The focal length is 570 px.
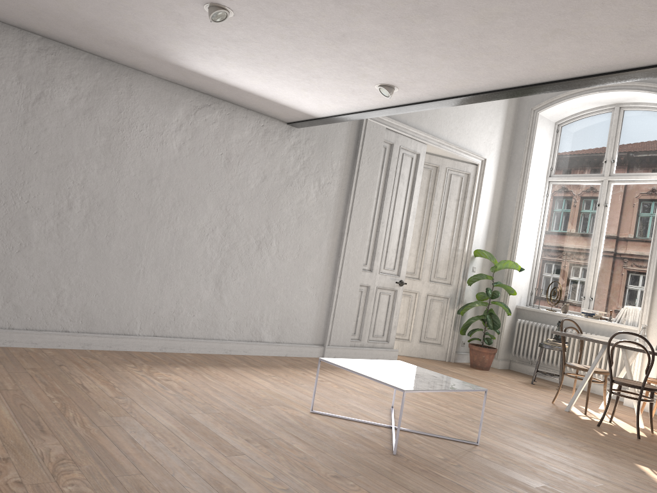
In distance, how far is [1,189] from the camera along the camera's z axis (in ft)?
14.5

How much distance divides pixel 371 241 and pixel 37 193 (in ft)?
12.3

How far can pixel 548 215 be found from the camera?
8450 mm

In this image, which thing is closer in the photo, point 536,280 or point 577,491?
point 577,491

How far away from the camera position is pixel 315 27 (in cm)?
343

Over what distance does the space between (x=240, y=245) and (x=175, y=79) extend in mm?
1703

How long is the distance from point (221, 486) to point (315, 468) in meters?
0.60

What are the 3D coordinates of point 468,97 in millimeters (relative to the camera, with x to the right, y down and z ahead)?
(1033, -1131, 4194)

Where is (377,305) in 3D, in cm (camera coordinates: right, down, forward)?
(61, 68, 711)

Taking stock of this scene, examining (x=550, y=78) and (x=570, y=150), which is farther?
(x=570, y=150)

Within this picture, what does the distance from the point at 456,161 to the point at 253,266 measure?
3596 millimetres

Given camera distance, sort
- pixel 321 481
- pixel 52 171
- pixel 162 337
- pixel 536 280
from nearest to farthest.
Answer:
pixel 321 481, pixel 52 171, pixel 162 337, pixel 536 280

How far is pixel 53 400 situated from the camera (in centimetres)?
336

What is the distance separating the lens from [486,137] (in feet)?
26.6

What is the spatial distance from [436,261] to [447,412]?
3.40m

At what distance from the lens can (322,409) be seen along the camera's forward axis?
13.8 feet

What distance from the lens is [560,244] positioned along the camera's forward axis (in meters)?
8.24

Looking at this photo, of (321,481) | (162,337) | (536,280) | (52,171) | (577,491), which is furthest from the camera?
(536,280)

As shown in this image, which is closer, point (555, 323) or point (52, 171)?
point (52, 171)

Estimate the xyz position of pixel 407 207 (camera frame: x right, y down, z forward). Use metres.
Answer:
(1.01, -0.57, 7.29)

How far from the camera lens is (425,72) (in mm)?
3878

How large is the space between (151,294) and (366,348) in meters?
2.83

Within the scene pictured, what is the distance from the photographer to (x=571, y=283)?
8.03 meters
